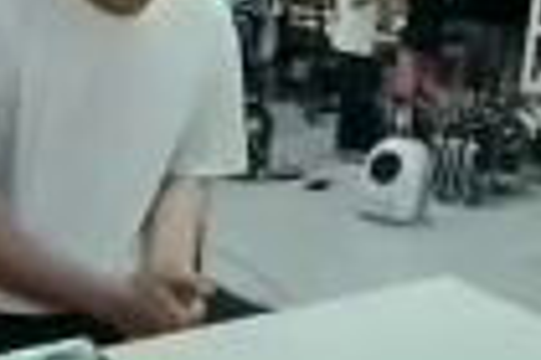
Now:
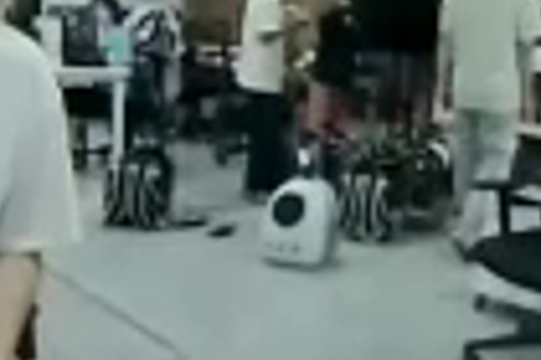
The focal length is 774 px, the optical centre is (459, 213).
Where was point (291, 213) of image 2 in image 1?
[387, 170]
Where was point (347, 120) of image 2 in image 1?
[436, 86]
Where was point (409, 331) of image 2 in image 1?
[498, 286]
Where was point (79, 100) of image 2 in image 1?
hidden
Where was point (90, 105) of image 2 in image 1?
hidden
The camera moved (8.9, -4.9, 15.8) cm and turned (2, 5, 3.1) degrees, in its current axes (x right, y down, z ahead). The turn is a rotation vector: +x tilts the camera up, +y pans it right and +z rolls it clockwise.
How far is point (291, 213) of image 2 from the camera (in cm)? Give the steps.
Same point in image 1: (387, 170)
Lens distortion: small
Corrected for the turn = (387, 170) rotated by (-2, -5, -3.1) degrees = (317, 203)
Shift in x = 317 − 291 = 26 px
Pixels from centre = 317 − 459 = -142 px
Depth = (focal length × move right − pixels from centre × move ahead) ÷ shift = (774 × 8.9 − (-142) × 15.8) ÷ 26 = (6888.6 − (-2243.6)) ÷ 26 = 9132.2 ÷ 26 = 351.2 cm
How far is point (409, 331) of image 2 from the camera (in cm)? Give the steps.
Same point in image 1: (498, 286)
Lens distortion: small
Corrected for the turn = (498, 286) rotated by (-2, -5, -3.1) degrees = (435, 313)
Shift in x = 435 − 409 = 26 px
Pixels from centre = 435 − 459 = -24 px
Depth = (focal length × move right − pixels from centre × move ahead) ÷ shift = (774 × 8.9 − (-24) × 15.8) ÷ 26 = (6888.6 − (-379.2)) ÷ 26 = 7267.8 ÷ 26 = 279.5 cm
